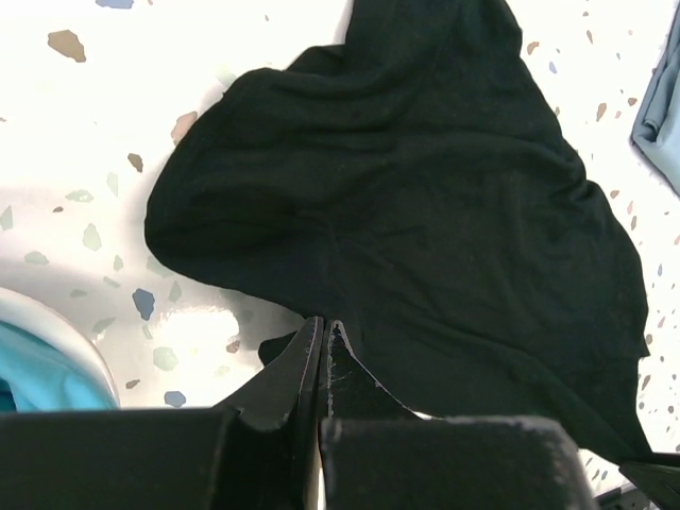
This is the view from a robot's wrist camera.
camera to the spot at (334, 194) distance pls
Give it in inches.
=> 12.0 inches
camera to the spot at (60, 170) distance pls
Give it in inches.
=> 9.5 inches
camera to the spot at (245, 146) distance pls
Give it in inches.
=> 11.0 inches
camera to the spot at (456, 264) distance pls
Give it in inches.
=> 15.3 inches
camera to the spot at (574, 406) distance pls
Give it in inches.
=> 18.2 inches
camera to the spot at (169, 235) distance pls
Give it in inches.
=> 10.4 inches
